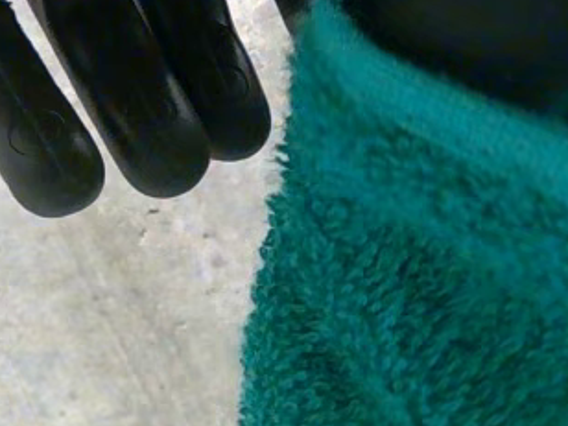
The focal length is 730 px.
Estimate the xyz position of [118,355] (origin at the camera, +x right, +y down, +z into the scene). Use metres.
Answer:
(-0.151, 0.129, 0.655)

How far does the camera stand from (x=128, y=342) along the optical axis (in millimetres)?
661

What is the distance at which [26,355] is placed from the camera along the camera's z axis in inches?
24.62

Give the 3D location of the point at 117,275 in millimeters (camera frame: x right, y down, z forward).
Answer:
(-156, 58, 670)

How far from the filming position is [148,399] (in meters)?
0.657

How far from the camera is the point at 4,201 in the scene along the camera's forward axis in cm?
64.3

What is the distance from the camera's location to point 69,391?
633mm

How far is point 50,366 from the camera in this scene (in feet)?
2.070

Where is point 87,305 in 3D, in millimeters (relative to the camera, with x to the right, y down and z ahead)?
(-180, 84, 654)

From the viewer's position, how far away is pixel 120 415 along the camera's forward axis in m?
0.645

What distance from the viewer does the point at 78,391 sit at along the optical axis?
0.636 meters

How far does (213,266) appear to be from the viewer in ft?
2.319
